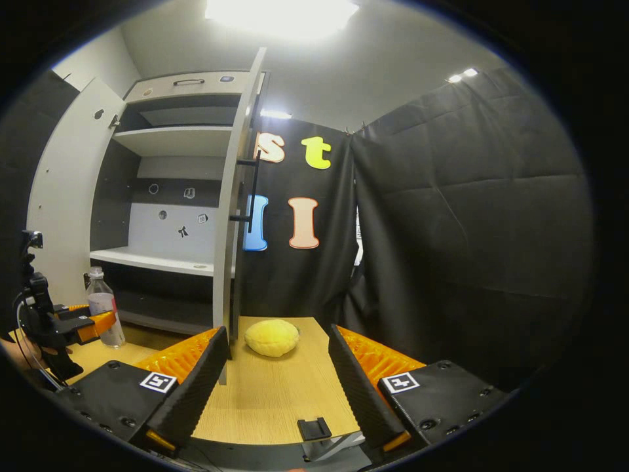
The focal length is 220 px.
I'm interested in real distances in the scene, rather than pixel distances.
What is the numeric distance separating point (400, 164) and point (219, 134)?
2.717 feet

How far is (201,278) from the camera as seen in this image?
72.5 centimetres

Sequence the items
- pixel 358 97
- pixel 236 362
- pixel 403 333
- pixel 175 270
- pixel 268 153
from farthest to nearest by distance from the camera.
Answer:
pixel 358 97
pixel 268 153
pixel 403 333
pixel 236 362
pixel 175 270

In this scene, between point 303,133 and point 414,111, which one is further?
point 303,133

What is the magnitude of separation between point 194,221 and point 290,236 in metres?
0.528

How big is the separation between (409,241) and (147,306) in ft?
3.613

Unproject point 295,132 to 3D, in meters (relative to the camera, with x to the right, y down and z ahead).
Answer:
(-0.092, -0.757, 1.194)

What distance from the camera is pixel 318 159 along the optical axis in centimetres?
123.0

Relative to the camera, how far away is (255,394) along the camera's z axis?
1.450 ft

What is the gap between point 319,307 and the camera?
119.1 centimetres

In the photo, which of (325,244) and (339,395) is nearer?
(339,395)

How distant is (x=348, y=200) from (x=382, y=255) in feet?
1.452

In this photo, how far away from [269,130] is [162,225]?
0.892 metres

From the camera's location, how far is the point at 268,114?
3.694 ft

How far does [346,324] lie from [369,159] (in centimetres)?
108.9

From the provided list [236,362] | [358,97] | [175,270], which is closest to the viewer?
[175,270]

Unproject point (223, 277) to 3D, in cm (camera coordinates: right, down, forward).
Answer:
(-13.5, 7.1, 28.5)

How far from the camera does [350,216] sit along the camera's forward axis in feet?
4.049

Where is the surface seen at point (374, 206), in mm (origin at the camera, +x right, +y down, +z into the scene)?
(335, -181, 1117)

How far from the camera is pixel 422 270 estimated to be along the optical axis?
0.796 meters

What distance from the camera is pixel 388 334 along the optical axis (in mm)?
847

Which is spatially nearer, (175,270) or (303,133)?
(175,270)

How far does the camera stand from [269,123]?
3.710ft
